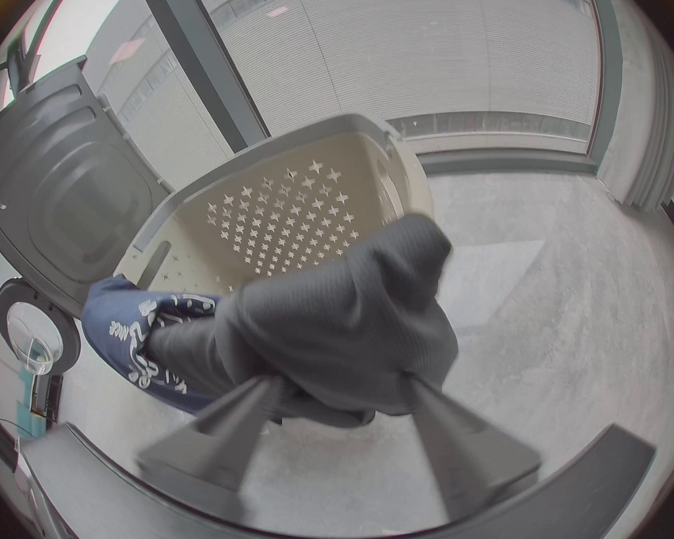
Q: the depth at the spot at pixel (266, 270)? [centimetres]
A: 44.3 centimetres
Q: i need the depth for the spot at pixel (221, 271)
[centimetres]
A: 38.6 centimetres
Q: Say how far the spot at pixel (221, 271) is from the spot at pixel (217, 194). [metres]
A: 0.169 metres
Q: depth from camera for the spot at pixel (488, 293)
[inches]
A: 14.6 inches
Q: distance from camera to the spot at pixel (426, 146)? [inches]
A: 25.5 inches
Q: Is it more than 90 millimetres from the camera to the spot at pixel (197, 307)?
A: yes
